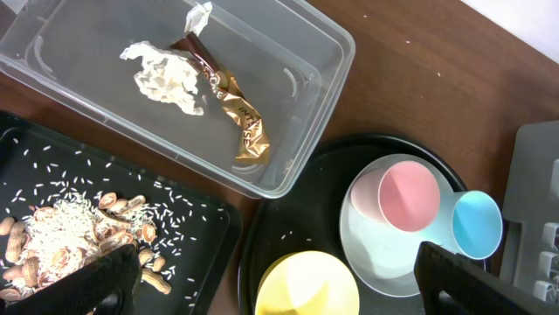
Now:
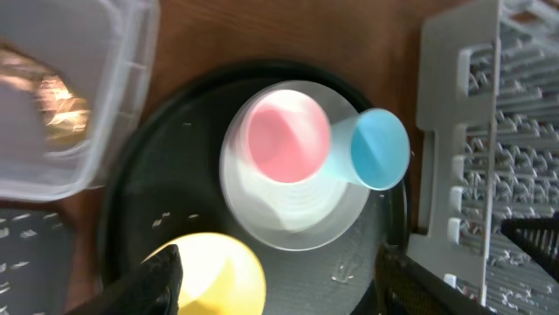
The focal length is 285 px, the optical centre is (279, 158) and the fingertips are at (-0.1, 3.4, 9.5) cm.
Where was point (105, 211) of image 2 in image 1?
[256, 218]
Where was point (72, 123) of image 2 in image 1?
[255, 150]
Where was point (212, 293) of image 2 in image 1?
[308, 307]
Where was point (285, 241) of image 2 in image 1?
[374, 283]
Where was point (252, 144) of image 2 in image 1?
[381, 192]
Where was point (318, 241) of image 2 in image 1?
[402, 291]
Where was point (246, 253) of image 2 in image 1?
[349, 276]
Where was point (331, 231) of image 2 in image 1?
[412, 287]
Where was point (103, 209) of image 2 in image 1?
[256, 216]
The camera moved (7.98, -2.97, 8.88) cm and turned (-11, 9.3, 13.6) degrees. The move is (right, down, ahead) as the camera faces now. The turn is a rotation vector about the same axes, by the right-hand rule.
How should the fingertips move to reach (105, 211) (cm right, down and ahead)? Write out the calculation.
Same point in image 1: (256, 218)
Lens distortion: small
Without the rotation = (256, 218) rotated by (11, -9.3, -13.6) degrees = (218, 173)
Parallax in x = 218 - 105 = 113 px
Pixels from centre = 218 - 279 = -61 px
Depth = (focal length × move right - pixels from centre × move ahead) / parallax = (285 × 7.98 - (-61) × 8.88) / 113 = (2274.3 - (-541.68)) / 113 = 2815.98 / 113 = 24.9 cm
Right of the camera ≈ -15.4 cm
Down from the camera ≈ 4.7 cm
Offset = (right, down, depth) - fingertips = (-15.4, 4.7, 24.9) - (-0.1, 3.4, 9.5) = (-15.3, 1.3, 15.4) cm
Would closing now pinch that exact spot? no
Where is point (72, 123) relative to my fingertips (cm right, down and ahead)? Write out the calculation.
Same point in image 1: (255, 150)
Lens distortion: small
Without the rotation = (255, 150) rotated by (11, -9.3, -13.6) degrees = (199, 106)
Parallax in x = 199 - 72 = 127 px
Pixels from centre = 199 - 279 = -80 px
Depth = (focal length × move right - pixels from centre × move ahead) / parallax = (285 × 7.98 - (-80) × 8.88) / 127 = (2274.3 - (-710.4)) / 127 = 2984.7 / 127 = 23.5 cm
Right of the camera ≈ -17.3 cm
Down from the camera ≈ -2.9 cm
Offset = (right, down, depth) - fingertips = (-17.3, -2.9, 23.5) - (-0.1, 3.4, 9.5) = (-17.2, -6.3, 14.0) cm
Would closing now pinch that exact spot? no
